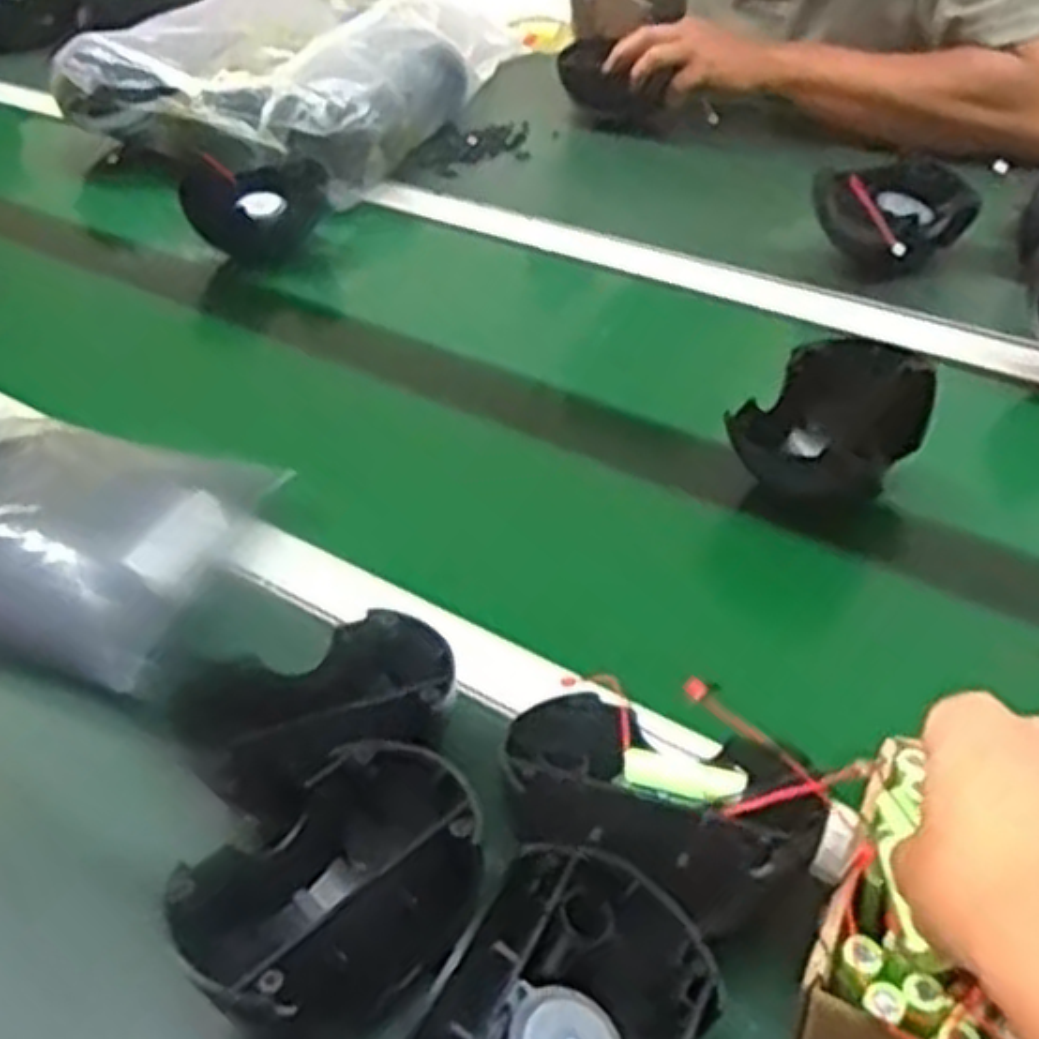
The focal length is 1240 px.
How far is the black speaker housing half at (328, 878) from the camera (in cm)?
51.9
